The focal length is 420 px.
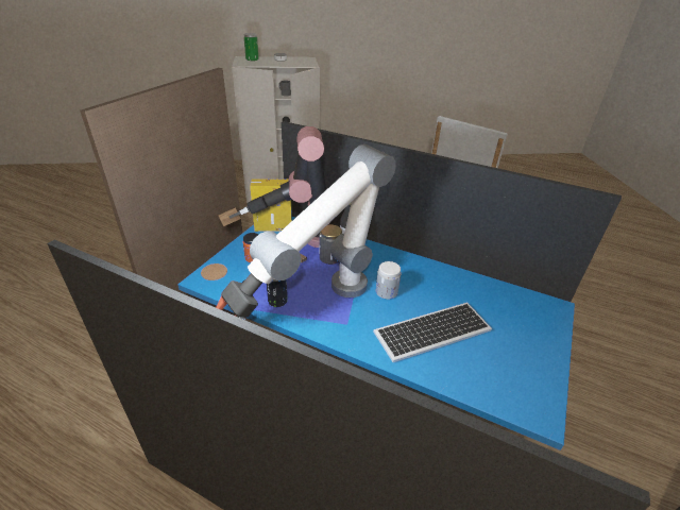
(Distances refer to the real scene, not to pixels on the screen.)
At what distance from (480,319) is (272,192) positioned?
0.868m

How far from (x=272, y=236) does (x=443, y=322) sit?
2.047 feet

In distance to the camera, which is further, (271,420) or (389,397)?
(271,420)

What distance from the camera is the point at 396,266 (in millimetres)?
1439

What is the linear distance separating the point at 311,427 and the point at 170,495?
1.012m

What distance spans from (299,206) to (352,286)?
676 mm

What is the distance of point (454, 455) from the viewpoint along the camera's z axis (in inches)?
29.21

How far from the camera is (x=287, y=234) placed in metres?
1.135

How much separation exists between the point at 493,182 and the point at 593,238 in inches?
15.27

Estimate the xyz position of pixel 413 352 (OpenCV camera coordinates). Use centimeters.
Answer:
(22.1, 29.1, 126.7)

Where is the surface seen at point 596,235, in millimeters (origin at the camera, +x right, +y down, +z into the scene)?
(880, -67, 1454)

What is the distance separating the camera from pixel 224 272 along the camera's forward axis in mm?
1549

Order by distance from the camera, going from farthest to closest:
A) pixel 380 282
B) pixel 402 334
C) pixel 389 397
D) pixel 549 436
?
pixel 380 282, pixel 402 334, pixel 549 436, pixel 389 397

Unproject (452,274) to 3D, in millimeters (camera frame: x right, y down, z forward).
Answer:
(421, 74, 1592)

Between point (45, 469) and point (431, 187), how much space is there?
1848mm

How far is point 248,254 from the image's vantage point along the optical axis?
1.576m

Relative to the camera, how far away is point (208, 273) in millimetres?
1541

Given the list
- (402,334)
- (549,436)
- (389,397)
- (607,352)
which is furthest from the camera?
(607,352)

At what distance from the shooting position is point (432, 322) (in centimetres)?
136.5

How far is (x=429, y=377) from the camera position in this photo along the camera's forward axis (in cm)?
121.2

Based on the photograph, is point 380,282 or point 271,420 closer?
point 271,420

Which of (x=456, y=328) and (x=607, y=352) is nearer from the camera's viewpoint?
(x=456, y=328)

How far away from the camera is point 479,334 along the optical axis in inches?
53.14
